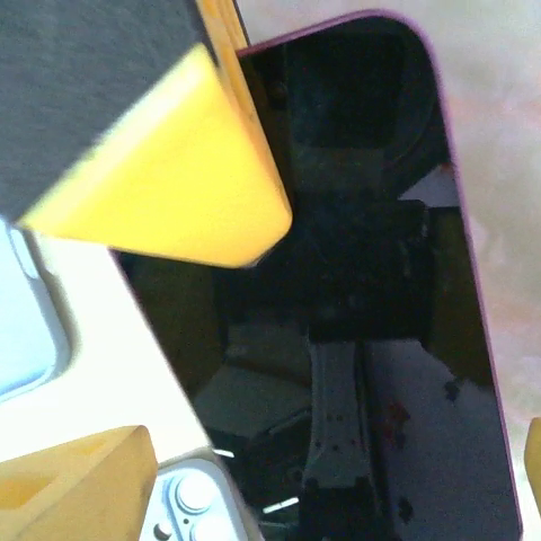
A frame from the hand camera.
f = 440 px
sideways alignment to the phone case at (17, 337):
Left 0.134 meters
lens-to-phone case at (17, 337) distance:
0.183 meters
